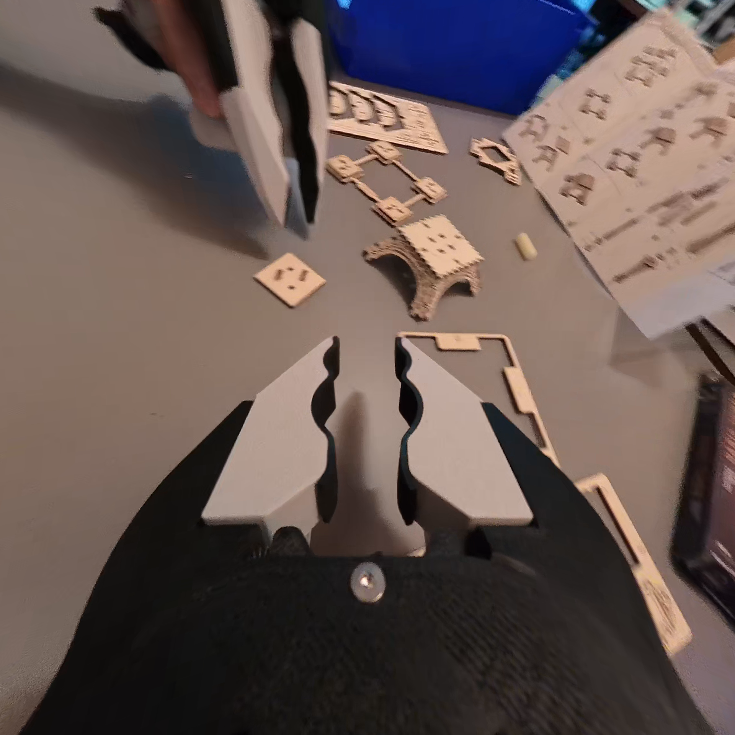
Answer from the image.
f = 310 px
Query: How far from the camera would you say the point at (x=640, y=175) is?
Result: About 30.0 centimeters from the camera.
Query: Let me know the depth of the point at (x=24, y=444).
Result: It's about 12.9 centimeters away.
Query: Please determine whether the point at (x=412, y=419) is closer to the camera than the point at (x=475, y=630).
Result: No
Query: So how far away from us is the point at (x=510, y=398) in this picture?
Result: Looks like 21.4 centimeters.
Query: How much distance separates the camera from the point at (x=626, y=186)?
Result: The camera is 30.6 centimeters from the point at (x=626, y=186).
